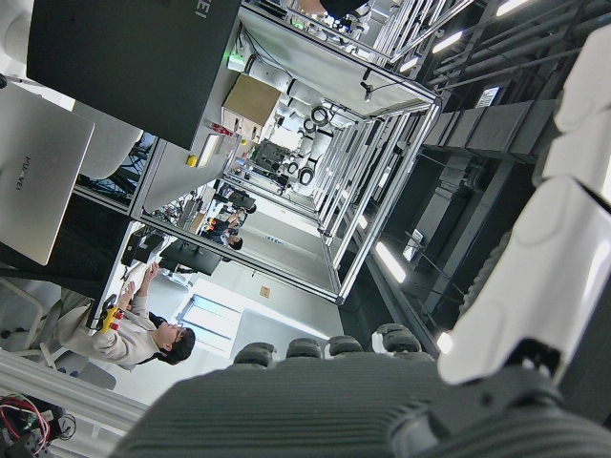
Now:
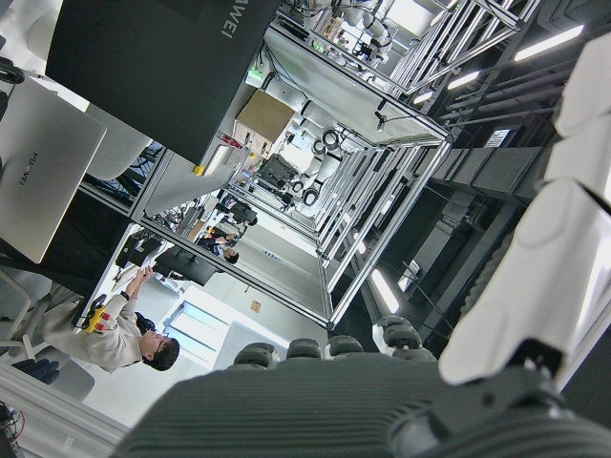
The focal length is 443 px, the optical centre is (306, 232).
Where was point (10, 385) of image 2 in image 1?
[33, 379]
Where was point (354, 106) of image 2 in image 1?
[339, 79]
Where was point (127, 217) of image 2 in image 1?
[126, 215]
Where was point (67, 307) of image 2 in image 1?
[79, 311]
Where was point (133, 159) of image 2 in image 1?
[124, 156]
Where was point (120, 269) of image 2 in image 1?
[127, 268]
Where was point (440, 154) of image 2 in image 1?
[430, 118]
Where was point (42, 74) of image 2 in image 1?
[24, 78]
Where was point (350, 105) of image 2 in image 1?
[336, 79]
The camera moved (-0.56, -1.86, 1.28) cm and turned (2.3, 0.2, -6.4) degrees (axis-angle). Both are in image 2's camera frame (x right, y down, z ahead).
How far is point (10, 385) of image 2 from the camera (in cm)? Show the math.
Same point in image 1: (33, 379)
Lens distortion: small
Without the rotation = (33, 379) rotated by (-2.3, -0.2, 6.4) degrees = (11, 367)
Parallax in y = 367 − 385 = -18 px
Pixels from centre = 367 − 232 = 135 px
Depth = (focal length × move down − pixels from centre × move ahead) ÷ parallax = (443 × (-1.86) − 135 × 1.28) ÷ (-18) = (-823.98 − 172.8) ÷ (-18) = -996.78 ÷ (-18) = 55.4 cm
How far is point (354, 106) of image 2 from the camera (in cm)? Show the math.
Same point in image 1: (339, 79)
Lens distortion: small
Without the rotation = (339, 79) rotated by (-2.3, -0.2, 6.4) degrees = (353, 103)
Parallax in y = 103 − 106 = -3 px, too small to triangulate
Depth by eye ≈ 277.7 cm
